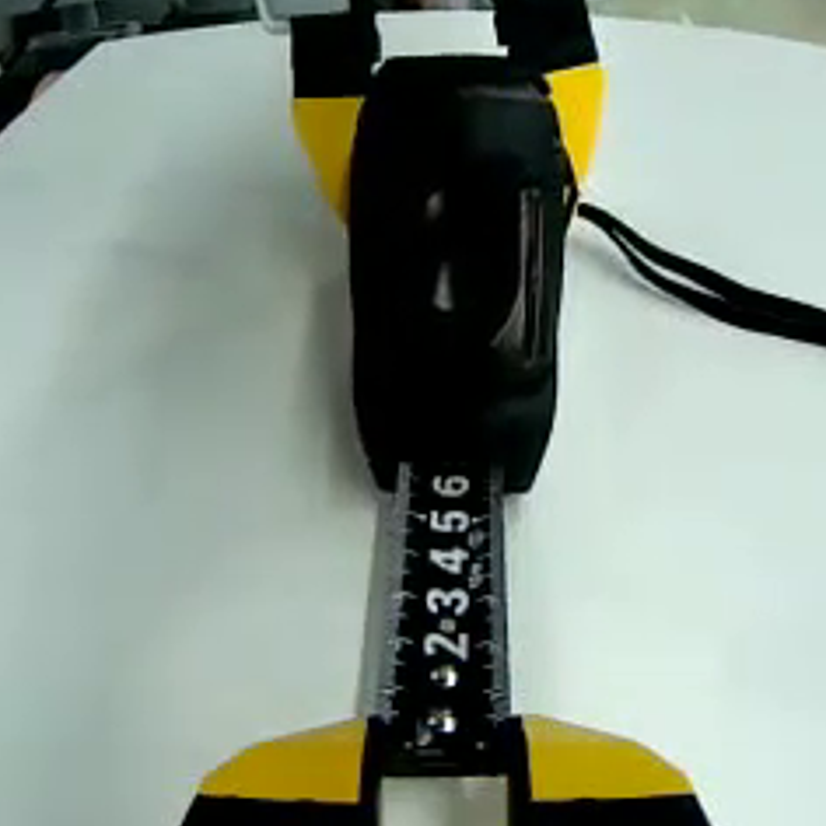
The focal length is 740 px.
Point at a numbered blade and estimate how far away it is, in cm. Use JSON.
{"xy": [446, 666], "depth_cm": 12.5}
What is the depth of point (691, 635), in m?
0.150
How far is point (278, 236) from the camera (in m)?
0.258
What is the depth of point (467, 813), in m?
0.123
